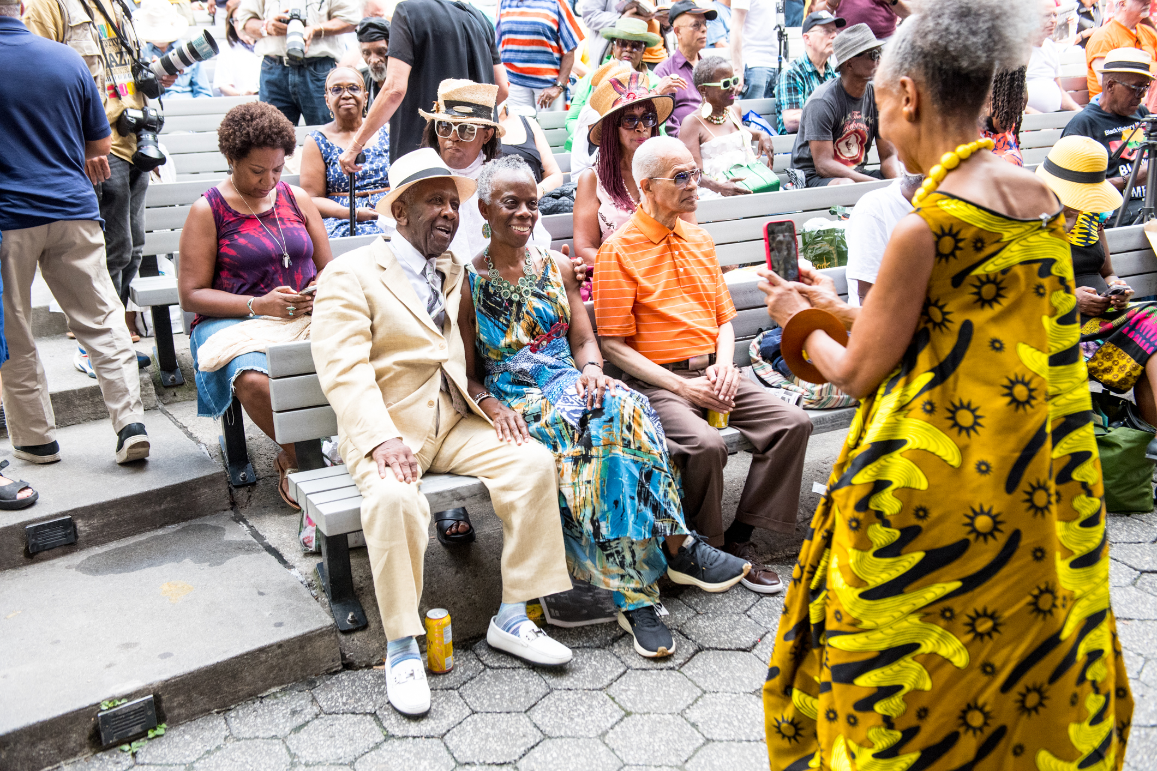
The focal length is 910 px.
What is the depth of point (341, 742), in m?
2.52
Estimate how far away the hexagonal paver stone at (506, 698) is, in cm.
276.2
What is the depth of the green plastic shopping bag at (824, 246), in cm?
475.0
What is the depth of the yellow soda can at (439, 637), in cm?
282.2
